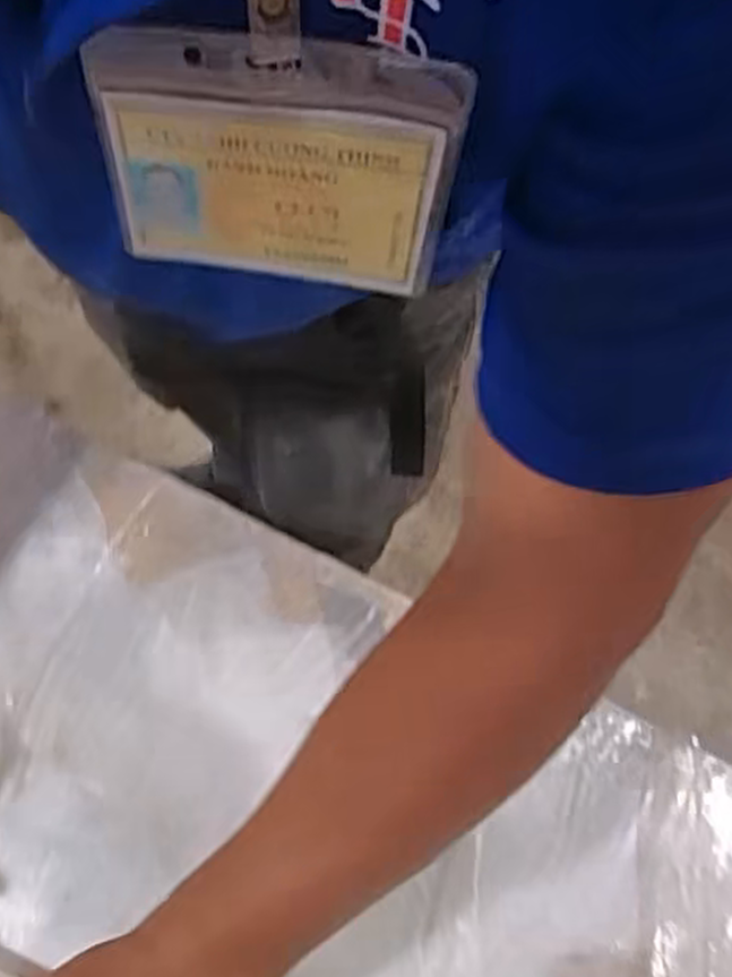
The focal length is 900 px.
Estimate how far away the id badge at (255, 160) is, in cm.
25.1
